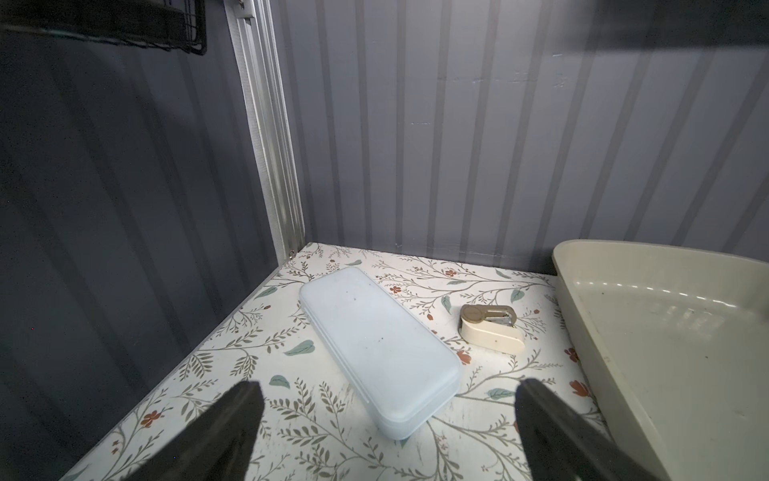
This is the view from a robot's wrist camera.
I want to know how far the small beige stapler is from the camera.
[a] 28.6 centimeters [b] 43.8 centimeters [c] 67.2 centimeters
a

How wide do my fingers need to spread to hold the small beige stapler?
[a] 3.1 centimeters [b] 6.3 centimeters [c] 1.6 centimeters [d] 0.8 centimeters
b

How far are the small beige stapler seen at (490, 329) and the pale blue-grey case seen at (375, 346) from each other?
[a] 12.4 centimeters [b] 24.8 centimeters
a

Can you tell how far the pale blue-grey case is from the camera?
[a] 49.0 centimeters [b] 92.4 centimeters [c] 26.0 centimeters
c

